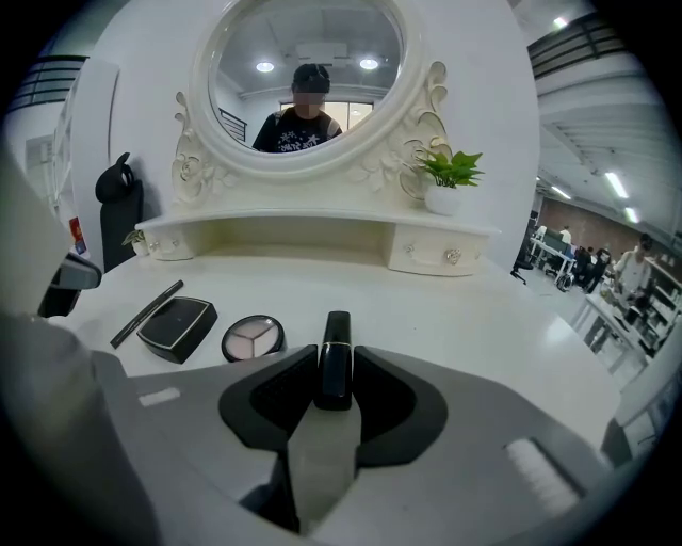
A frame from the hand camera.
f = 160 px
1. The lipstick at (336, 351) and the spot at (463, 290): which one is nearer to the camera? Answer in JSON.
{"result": "lipstick at (336, 351)"}
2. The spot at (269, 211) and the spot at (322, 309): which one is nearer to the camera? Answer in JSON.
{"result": "spot at (322, 309)"}
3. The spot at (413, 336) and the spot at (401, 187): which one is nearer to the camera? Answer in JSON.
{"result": "spot at (413, 336)"}
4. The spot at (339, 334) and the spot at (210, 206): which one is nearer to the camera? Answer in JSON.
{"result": "spot at (339, 334)"}
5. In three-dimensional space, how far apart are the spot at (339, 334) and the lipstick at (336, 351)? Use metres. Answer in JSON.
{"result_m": 0.014}
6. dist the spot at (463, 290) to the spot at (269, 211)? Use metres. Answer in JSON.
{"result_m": 0.303}
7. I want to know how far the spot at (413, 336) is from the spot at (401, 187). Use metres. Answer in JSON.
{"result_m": 0.268}
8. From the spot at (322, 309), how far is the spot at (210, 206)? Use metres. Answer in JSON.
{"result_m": 0.376}
